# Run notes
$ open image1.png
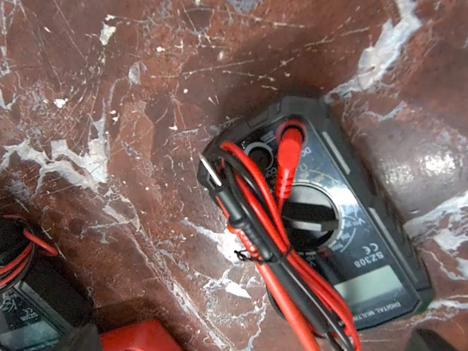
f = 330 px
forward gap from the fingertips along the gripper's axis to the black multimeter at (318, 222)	5.3 cm
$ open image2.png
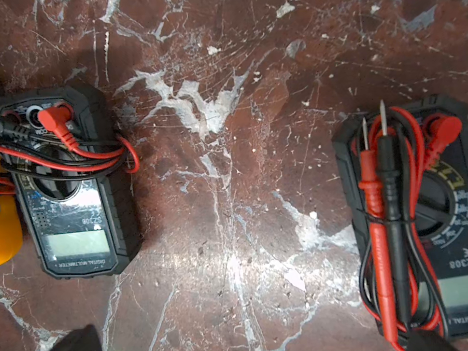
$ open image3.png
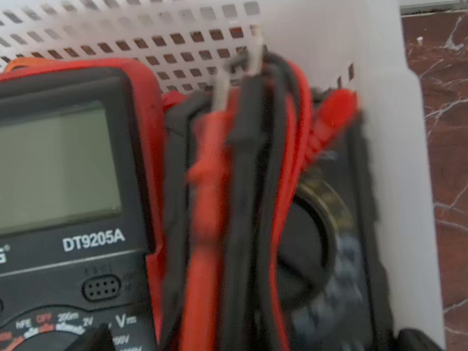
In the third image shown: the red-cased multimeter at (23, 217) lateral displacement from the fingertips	7.7 cm left
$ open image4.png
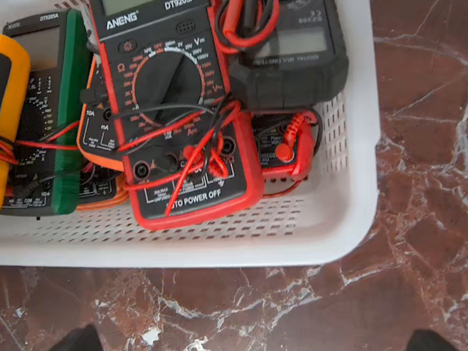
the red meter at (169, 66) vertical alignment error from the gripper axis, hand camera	4.3 cm up
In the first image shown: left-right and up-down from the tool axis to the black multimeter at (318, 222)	2.9 cm right; 0.0 cm up
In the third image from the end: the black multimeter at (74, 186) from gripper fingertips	16.2 cm
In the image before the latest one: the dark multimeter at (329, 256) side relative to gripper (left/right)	right
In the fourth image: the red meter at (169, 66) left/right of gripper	left
